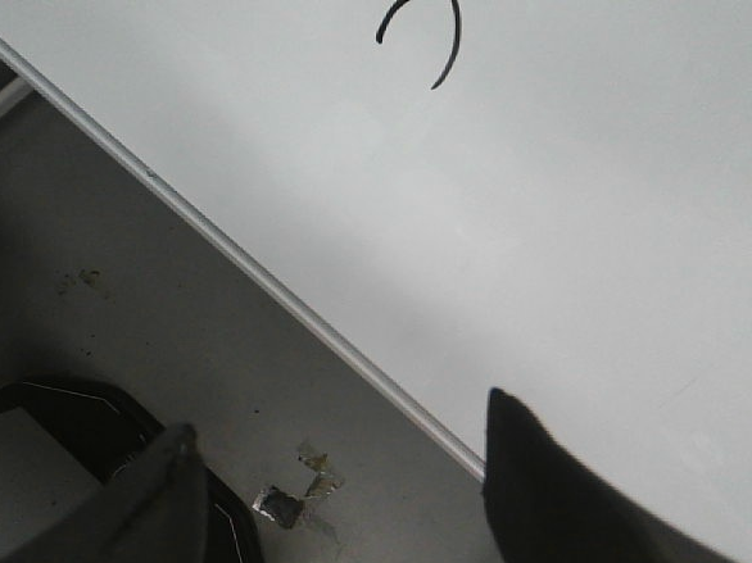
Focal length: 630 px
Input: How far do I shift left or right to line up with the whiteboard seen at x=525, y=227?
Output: Right 96 millimeters
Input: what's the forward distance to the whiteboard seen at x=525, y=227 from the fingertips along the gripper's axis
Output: 232 millimeters
